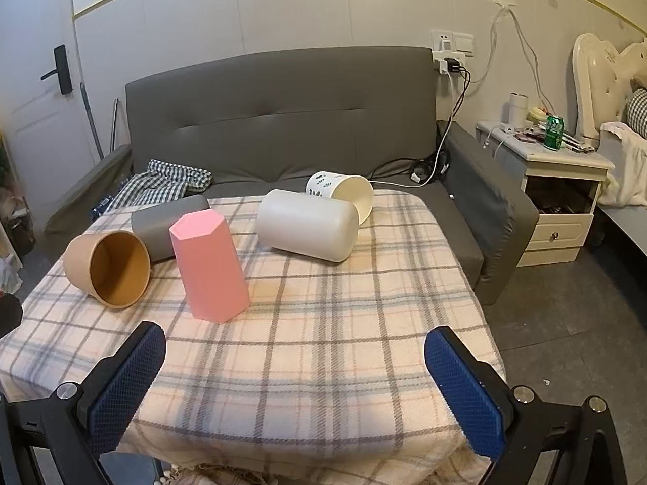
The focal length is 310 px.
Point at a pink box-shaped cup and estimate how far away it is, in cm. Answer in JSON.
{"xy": [216, 287], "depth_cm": 27.7}
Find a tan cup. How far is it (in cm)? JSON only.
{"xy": [109, 264], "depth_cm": 36.5}
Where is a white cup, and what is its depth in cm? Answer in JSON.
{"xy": [353, 189], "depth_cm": 39.4}
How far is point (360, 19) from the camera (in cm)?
89.4
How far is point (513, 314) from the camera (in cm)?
81.8
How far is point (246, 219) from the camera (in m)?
0.460
